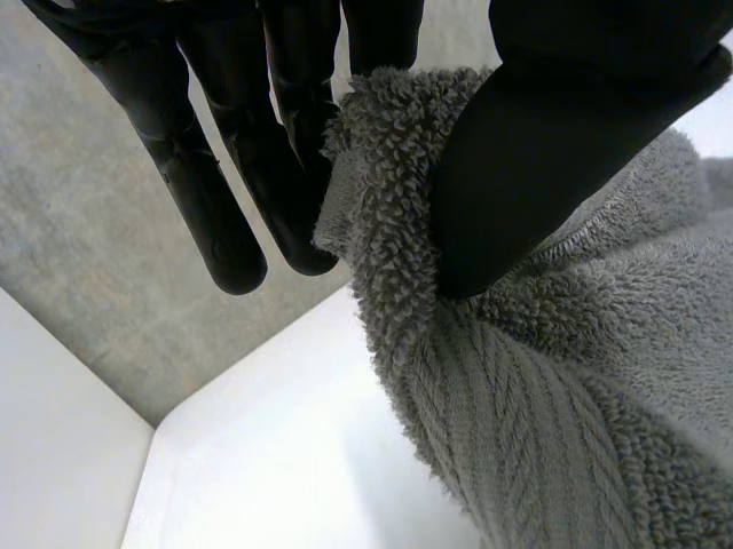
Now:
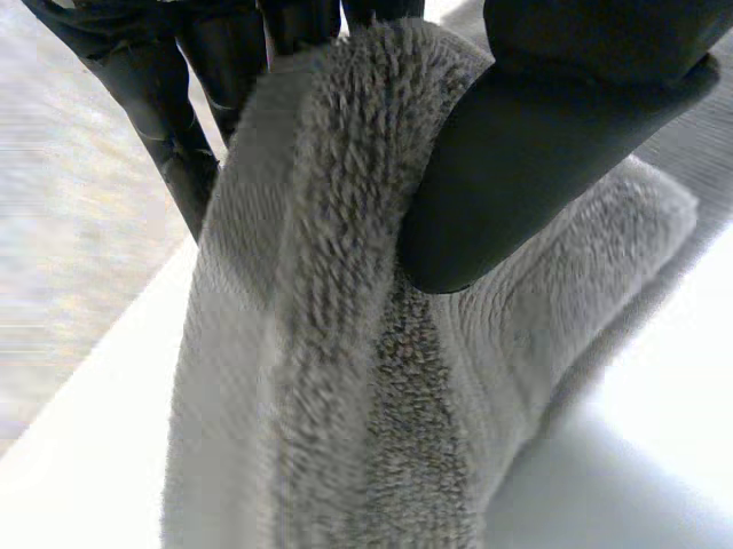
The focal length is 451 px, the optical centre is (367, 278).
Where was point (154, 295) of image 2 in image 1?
[329, 309]
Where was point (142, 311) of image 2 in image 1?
[317, 319]
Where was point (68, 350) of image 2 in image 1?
[255, 331]
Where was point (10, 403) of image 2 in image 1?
[207, 357]
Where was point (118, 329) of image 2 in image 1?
[294, 327]
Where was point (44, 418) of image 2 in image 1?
[224, 376]
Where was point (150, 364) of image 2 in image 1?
[320, 362]
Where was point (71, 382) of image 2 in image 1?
[250, 356]
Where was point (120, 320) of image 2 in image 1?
[297, 320]
